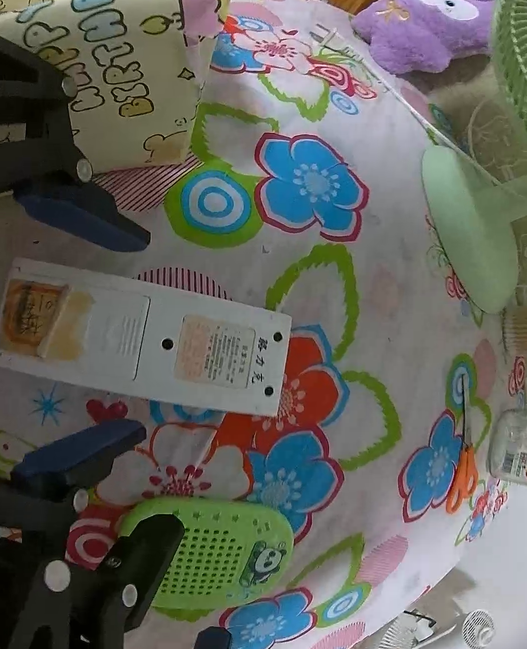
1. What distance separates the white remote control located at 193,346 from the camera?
11.4 centimetres
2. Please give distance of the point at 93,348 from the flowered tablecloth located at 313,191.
14.5 centimetres
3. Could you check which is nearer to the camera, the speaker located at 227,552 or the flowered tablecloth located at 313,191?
the speaker
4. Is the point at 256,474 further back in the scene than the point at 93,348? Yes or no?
yes
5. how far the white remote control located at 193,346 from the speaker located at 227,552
10.4 centimetres
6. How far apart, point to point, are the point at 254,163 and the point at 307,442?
15.4 centimetres
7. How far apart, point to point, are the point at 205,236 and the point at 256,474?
11.9 centimetres
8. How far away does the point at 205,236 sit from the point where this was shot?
14.1 centimetres
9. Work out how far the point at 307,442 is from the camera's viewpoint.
15.2 centimetres
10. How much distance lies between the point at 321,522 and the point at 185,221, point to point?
18.0 centimetres
